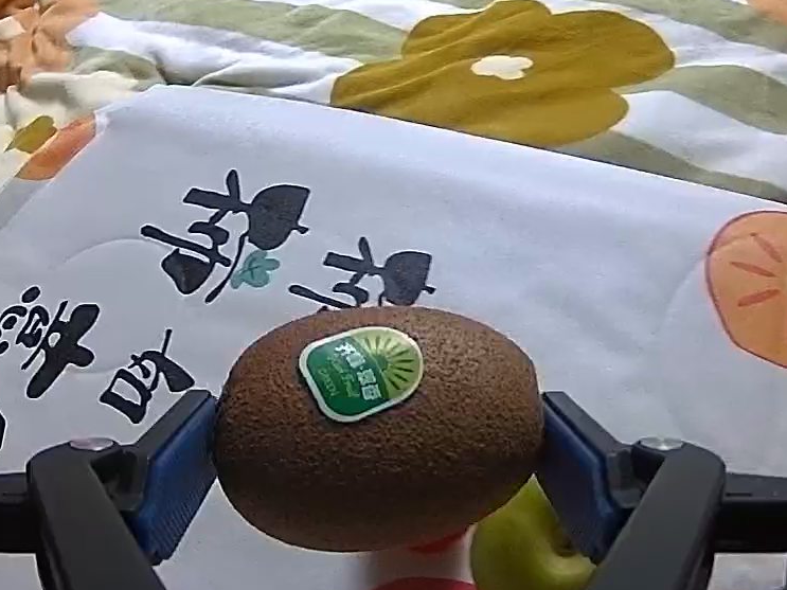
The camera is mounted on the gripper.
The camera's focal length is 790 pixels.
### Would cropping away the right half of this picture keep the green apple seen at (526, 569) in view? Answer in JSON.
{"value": "no"}

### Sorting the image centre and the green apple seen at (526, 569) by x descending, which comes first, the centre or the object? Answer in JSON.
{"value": "the object"}

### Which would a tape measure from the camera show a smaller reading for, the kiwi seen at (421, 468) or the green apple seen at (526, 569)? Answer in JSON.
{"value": "the kiwi"}

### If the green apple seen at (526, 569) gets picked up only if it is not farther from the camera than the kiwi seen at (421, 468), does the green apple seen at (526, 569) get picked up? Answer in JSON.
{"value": "no"}

